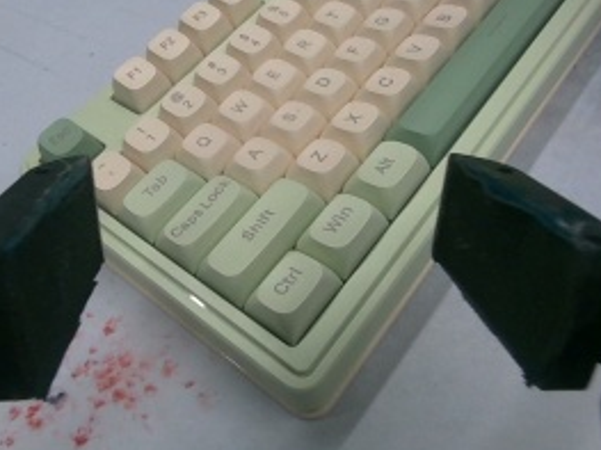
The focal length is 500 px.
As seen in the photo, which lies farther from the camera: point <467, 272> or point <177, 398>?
Point <177, 398>
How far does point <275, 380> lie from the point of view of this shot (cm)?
13.0 centimeters
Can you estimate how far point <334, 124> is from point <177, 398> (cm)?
9.9 centimeters
